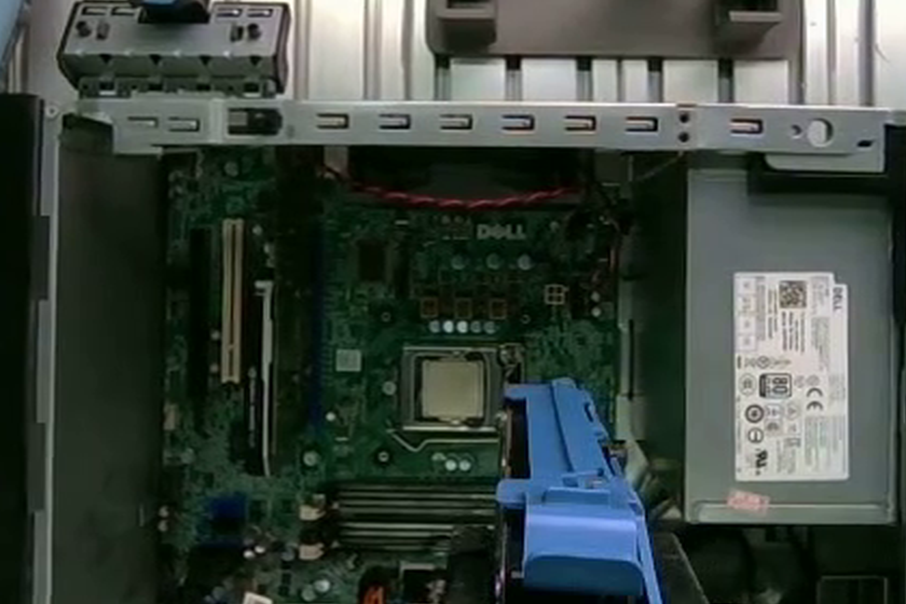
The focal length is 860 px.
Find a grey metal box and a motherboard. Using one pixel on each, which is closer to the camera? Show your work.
Grey metal box: pixel (786, 348), depth ≈ 31.8 cm
Motherboard: pixel (410, 324), depth ≈ 45.6 cm
Comparison: 31.8 < 45.6
Closer to the camera: grey metal box
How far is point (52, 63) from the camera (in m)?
0.47
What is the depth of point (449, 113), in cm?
30.3
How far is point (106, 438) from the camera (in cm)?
38.0
